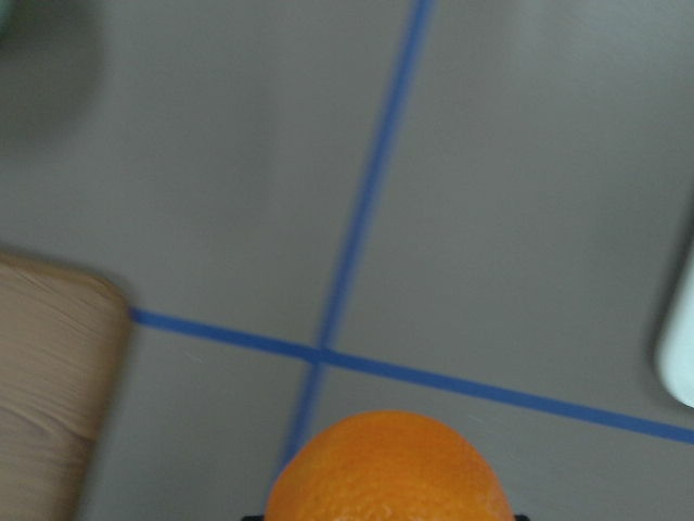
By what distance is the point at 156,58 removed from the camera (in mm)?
306

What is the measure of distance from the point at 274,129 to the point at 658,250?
10.04 inches

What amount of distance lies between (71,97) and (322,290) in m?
0.194

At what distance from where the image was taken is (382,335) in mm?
327

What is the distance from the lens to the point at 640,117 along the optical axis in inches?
12.34

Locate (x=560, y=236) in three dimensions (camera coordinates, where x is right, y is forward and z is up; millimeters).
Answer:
(135, 322, 17)

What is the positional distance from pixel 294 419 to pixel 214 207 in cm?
14.7

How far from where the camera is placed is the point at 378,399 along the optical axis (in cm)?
33.2

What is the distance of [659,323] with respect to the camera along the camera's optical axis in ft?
1.076

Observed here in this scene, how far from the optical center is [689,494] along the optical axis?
34.5 cm

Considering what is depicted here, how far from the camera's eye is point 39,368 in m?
0.314

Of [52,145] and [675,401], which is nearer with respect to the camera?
[52,145]

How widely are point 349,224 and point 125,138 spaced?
14.8 centimetres

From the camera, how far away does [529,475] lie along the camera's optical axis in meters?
0.340

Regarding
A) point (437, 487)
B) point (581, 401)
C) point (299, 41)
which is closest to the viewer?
point (437, 487)

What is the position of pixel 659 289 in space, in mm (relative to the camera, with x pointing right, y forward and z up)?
(202, 325, -17)

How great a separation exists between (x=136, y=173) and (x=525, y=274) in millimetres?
253

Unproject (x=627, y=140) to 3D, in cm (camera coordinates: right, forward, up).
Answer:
(17.5, 31.5, 7.7)

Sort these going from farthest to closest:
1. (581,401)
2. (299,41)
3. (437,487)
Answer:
(581,401), (299,41), (437,487)

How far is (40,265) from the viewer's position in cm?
30.9

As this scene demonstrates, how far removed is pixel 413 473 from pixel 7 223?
30.0 centimetres

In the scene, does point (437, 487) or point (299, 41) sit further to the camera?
point (299, 41)
